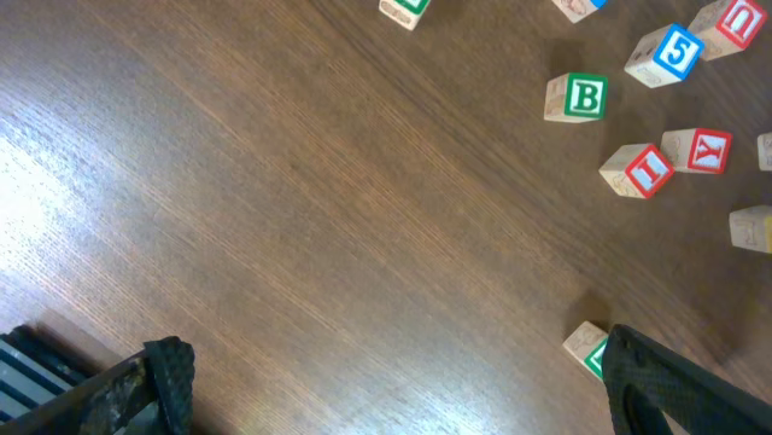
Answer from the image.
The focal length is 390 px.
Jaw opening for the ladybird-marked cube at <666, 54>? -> 4 cm
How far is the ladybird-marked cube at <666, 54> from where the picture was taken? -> 28 cm
